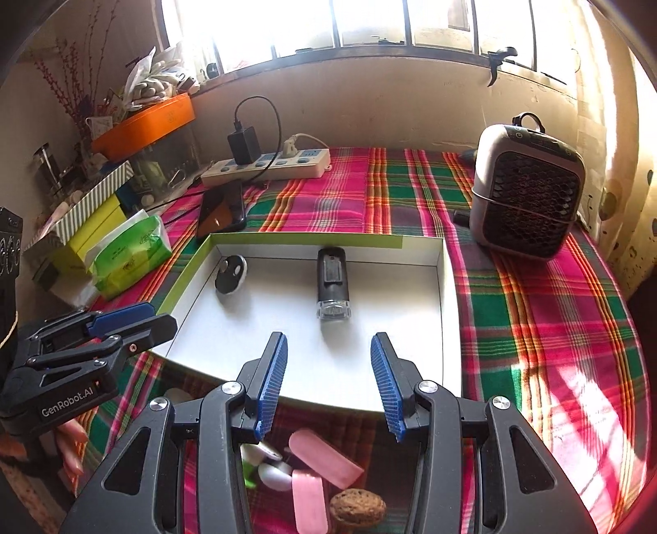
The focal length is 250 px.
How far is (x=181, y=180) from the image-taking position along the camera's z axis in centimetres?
51.1

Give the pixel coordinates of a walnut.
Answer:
[357,509]

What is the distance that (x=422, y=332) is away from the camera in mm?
185

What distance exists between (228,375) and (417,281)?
18.2cm

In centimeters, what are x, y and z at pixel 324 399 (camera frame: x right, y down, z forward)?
(-0.2, 8.7, 16.2)

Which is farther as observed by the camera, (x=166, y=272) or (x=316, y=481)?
(x=166, y=272)

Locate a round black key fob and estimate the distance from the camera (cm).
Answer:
(230, 274), 23.0 cm

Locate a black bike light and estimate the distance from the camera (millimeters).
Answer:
(333, 283), 203 millimeters

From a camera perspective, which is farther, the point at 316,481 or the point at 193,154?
the point at 193,154

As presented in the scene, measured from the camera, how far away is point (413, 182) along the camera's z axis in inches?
13.68

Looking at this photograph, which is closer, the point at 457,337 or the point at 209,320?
the point at 457,337

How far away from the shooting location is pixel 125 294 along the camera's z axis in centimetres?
27.1

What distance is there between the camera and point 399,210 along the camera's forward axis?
0.295 m

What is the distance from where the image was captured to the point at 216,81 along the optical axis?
0.425m

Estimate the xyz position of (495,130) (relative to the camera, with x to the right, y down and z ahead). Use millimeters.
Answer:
(148, -128, 157)

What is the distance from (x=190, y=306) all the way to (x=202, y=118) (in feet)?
1.726

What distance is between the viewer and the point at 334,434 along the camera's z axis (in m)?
0.145

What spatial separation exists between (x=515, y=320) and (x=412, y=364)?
15.5cm

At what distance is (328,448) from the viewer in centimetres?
12.1

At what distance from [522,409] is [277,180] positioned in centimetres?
44.6
